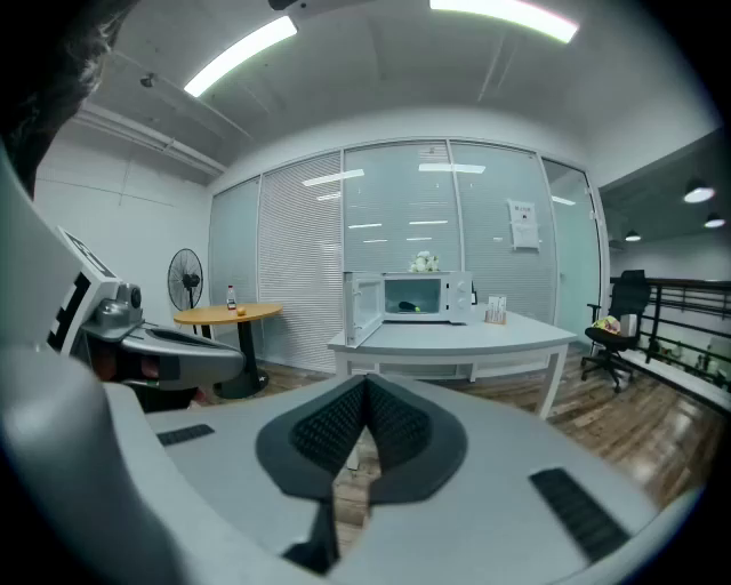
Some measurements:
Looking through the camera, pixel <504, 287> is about 4 feet away.
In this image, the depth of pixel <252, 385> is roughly 4 feet.
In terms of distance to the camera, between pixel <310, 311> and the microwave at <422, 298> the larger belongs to pixel <310, 311>.
